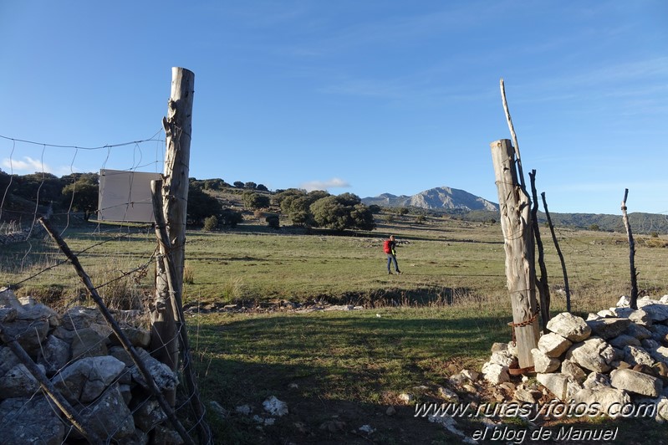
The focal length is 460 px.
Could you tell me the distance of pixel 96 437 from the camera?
3.64 meters

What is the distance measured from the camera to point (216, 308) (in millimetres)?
12516

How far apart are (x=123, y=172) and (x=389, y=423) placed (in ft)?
13.7

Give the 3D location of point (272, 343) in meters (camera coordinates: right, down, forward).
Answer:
(-1.04, 2.07, 7.91)

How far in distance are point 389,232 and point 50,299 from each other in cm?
4700

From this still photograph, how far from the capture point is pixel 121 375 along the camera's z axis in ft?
13.9

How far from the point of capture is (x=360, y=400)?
6016 millimetres

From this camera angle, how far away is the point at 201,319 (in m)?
10.1

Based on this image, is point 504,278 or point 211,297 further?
point 504,278

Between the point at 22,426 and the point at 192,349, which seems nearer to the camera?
the point at 22,426

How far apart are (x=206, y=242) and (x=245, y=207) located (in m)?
38.5

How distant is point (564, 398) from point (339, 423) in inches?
119

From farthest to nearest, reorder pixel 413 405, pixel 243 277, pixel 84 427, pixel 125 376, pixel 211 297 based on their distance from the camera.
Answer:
pixel 243 277, pixel 211 297, pixel 413 405, pixel 125 376, pixel 84 427

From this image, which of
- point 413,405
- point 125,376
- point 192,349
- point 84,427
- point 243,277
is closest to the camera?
point 84,427

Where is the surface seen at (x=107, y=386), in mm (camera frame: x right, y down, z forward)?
(-2020, 1465, 4125)

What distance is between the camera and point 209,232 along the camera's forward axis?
4134cm

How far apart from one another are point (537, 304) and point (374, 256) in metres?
21.4

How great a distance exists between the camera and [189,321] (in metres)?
9.59

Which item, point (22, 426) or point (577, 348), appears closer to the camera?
point (22, 426)

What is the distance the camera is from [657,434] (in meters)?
5.30

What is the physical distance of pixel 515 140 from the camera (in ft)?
25.5

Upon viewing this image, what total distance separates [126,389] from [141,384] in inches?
5.4

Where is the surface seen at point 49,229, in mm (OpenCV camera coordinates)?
(-2091, 52, 3402)
